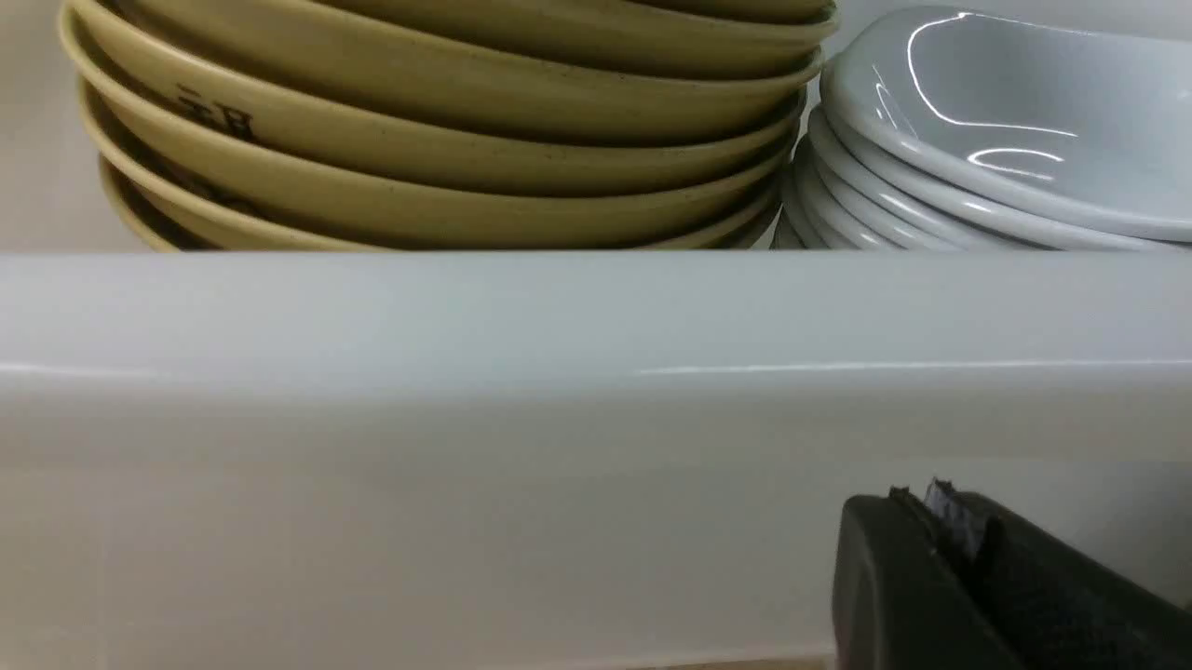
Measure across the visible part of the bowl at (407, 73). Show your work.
Actual size ≈ 13.4 cm
Opposite edges: (209, 50), (781, 105)
Size in the image = √((781 - 209)² + (105 - 50)²) = 575 px
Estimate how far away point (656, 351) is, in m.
0.114
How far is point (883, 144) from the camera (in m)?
0.190
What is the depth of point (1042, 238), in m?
0.171
